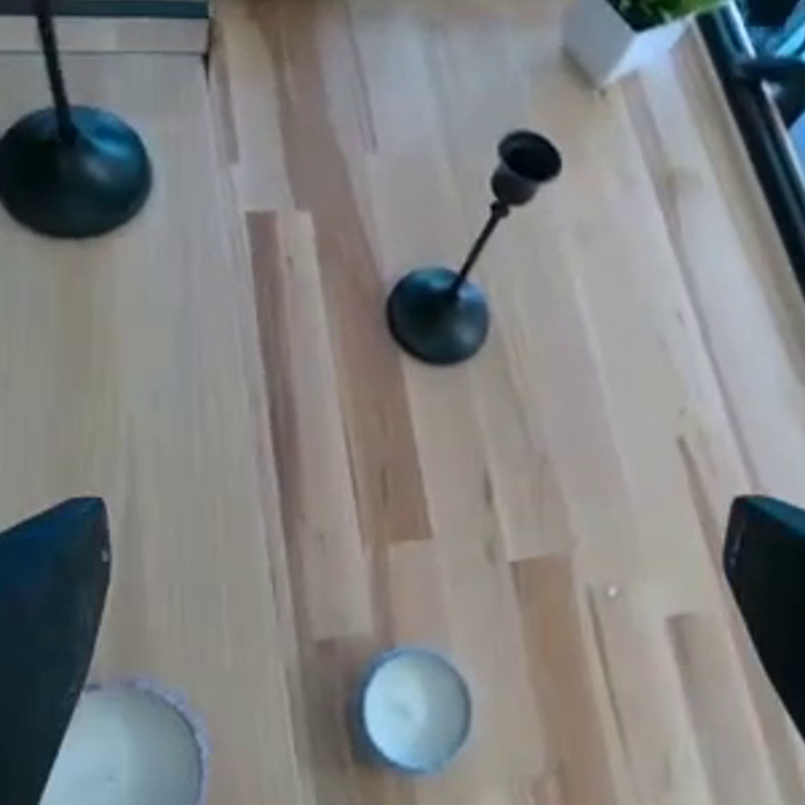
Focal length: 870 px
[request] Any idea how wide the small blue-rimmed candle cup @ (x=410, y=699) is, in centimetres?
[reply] 6.1 centimetres.
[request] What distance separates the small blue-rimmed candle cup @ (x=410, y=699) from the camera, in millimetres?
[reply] 454 millimetres.
